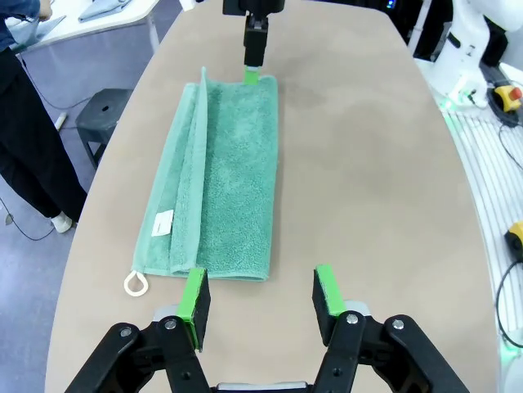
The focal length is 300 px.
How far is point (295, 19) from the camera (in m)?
0.650
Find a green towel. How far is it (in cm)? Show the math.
Location: (215, 178)
Edge pixels: (158, 170), (274, 180)
Span in pixels = √((274 - 158)² + (180 - 170)²) = 116 px
Physical span ≈ 17.0 cm
Depth = focal length × physical span / span in pixels = 300 × 17.0 / 116 = 44.0 cm
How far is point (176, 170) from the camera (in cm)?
41.4
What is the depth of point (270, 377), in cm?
28.1
